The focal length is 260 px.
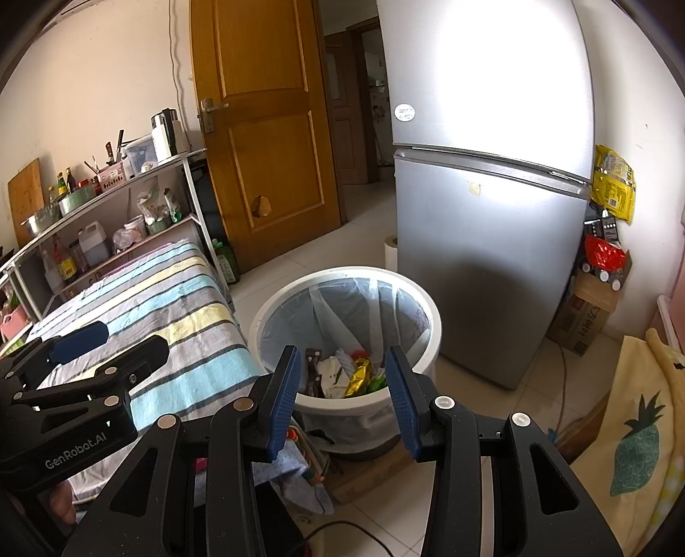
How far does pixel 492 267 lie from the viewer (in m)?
0.516

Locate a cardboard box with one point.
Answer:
(582, 317)

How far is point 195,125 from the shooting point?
1.156 m

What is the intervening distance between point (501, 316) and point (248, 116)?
137.0cm

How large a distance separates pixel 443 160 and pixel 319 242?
118.5 cm

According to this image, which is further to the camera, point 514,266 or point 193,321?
point 514,266

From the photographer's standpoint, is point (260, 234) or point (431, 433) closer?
point (431, 433)

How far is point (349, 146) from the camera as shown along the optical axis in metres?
2.609

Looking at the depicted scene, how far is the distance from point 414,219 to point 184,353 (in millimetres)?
590

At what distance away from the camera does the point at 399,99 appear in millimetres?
495

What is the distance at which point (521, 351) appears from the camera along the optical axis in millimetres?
540

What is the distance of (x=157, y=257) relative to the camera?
1.613 feet

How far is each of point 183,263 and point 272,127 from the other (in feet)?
3.607

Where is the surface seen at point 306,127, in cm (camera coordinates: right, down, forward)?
(-19.8, -92.6, 130.9)

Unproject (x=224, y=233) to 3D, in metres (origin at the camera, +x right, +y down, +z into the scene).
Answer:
(-0.621, -0.294, 1.290)

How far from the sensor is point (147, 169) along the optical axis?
849 millimetres

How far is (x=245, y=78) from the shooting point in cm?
95.1

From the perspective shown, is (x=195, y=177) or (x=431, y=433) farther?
(x=195, y=177)
